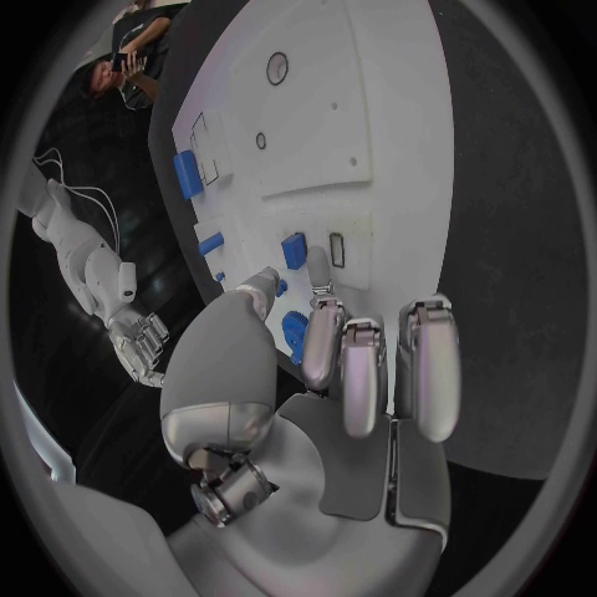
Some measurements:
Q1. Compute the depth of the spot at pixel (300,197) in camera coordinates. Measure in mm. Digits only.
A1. 127

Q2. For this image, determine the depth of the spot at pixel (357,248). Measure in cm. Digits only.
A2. 11.2

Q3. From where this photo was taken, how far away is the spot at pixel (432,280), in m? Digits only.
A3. 0.093

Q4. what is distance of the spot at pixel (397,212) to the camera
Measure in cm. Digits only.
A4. 9.1

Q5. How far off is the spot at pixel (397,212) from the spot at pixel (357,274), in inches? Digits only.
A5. 1.8

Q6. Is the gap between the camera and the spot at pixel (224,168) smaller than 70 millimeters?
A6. No

